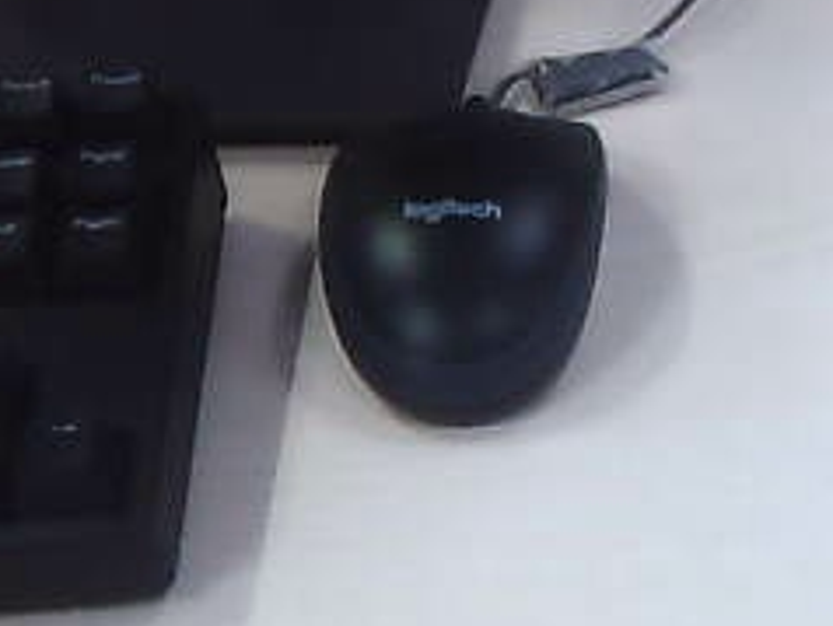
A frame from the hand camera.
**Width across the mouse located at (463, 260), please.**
5.8 cm or so.

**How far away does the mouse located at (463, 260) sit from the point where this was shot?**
I'd estimate 31.3 cm.

